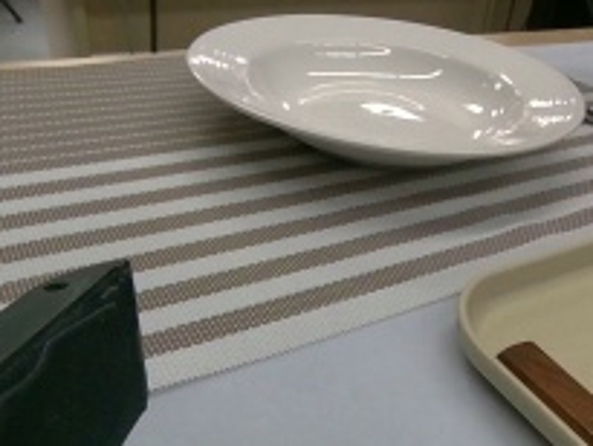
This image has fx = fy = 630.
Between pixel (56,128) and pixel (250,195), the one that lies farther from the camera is pixel (56,128).
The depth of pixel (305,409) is 18.2cm.
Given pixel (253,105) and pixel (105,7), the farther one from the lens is pixel (105,7).
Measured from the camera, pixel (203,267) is 23.9cm away.
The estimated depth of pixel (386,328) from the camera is 21.5cm.
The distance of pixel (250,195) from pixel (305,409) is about 12.6cm.
